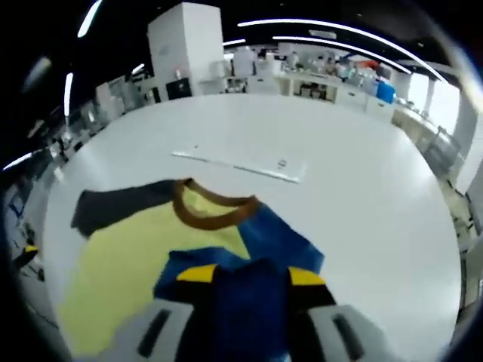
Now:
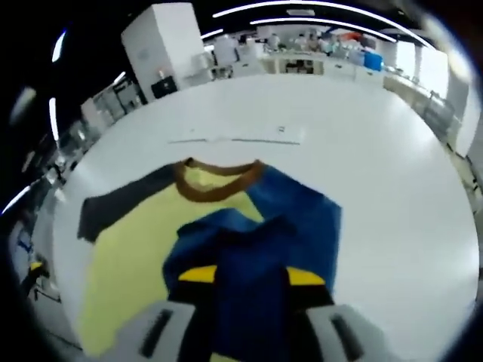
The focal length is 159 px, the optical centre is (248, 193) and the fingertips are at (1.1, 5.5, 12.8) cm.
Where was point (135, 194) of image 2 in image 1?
[133, 201]
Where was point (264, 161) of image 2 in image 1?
[260, 197]
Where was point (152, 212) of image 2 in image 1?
[146, 225]
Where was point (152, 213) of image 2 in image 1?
[147, 226]
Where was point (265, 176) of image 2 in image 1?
[258, 214]
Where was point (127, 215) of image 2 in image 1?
[122, 221]
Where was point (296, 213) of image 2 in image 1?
[281, 257]
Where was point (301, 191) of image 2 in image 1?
[289, 236]
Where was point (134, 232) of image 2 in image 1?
[128, 241]
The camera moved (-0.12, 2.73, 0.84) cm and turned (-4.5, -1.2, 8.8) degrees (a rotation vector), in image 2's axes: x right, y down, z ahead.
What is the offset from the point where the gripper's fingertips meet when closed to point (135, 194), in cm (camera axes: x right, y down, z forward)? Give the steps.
Match in image 1: (133, 201)
Lens distortion: too large to triangulate
Depth by eye ~ 23.2 cm
Right of the camera ~ -20.2 cm
Down from the camera ~ 0.1 cm
Offset = (right, down, depth) - fingertips = (-20.2, 0.1, 23.2) - (1.1, 5.5, 12.8) = (-21.3, -5.4, 10.4) cm
Is that point where the fingertips would close? no
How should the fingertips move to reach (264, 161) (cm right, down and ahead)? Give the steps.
Match in image 1: (260, 197)
Lens distortion: small
Corrected for the turn = (260, 197) rotated by (4.5, 1.2, -8.8) degrees = (263, 182)
Disparity in y = 182 - 161 = 21 px
Pixels from centre = 182 - 193 = -11 px
Depth = (focal length * move down - pixels from centre * move ahead) / disparity = (159 * 2.73 - (-11) * 0.84) / 21 = (434.07 - (-9.24)) / 21 = 443.31 / 21 = 21.1 cm
Right of the camera ~ 2.2 cm
Down from the camera ~ -4.4 cm
Offset = (right, down, depth) - fingertips = (2.2, -4.4, 21.1) - (1.1, 5.5, 12.8) = (1.1, -9.9, 8.3) cm
Is that point where the fingertips would close? no
